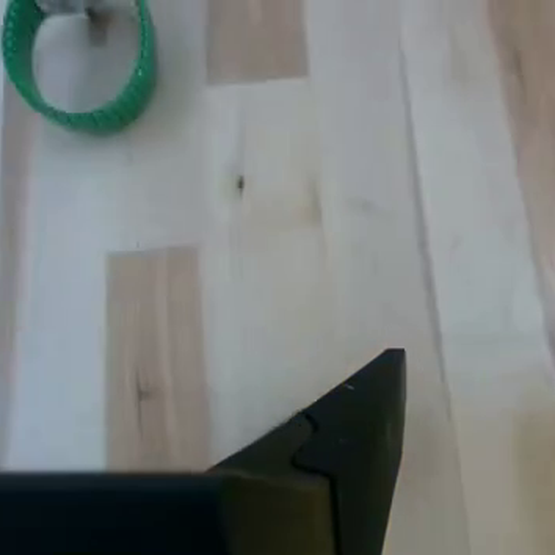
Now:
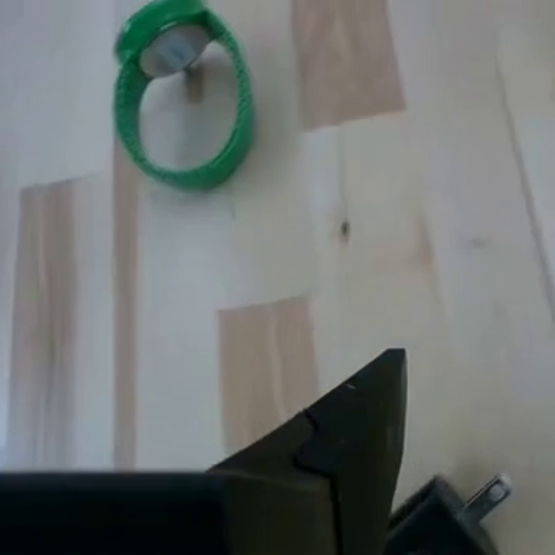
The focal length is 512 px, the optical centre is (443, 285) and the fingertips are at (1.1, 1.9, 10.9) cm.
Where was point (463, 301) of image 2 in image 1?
[347, 260]
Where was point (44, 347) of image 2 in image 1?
out of view
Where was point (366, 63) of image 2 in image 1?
[275, 26]
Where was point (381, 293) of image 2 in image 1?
[271, 247]
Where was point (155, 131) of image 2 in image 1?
[50, 69]
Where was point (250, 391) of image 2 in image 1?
[135, 331]
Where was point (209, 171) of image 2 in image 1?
[104, 116]
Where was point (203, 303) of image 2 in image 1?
[92, 244]
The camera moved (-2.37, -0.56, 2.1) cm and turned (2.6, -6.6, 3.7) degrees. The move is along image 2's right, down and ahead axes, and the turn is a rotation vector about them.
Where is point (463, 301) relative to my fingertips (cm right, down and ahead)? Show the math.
In image 1: (347, 260)
Lens distortion: small
Without the rotation = (347, 260) rotated by (-2.6, 6.6, -3.7) degrees = (406, 288)
Parallax in x = 406 - 463 = -57 px
Pixels from centre = 406 - 443 = -37 px
Depth = (focal length * move right - pixels from centre * move ahead) / parallax = (512 * (-2.37) - (-37) * 2.1) / (-57) = (-1213.44 - (-77.7)) / (-57) = -1135.74 / (-57) = 19.9 cm
Right of the camera = (x - centre x) * depth / focal length = (463 - 443) * 19.9 / 512 = 0.8 cm
Down from the camera = (y - centre y) * depth / focal length = (301 - 285) * 19.9 / 512 = 0.6 cm
Offset = (right, down, depth) - fingertips = (0.8, 0.6, 19.9) - (1.1, 1.9, 10.9) = (-0.3, -1.3, 9.0) cm
Between the fingers? no
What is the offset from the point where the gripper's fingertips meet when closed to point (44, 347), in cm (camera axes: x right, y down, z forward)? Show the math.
In image 1: out of view, so can't triangulate
Depth ≈ 20.8 cm
Right of the camera ≈ -16.4 cm
Down from the camera ≈ 2.6 cm
Offset = (right, down, depth) - fingertips = (-16.4, 2.6, 20.8) - (1.1, 1.9, 10.9) = (-17.5, 0.7, 9.9) cm
Between the fingers? no
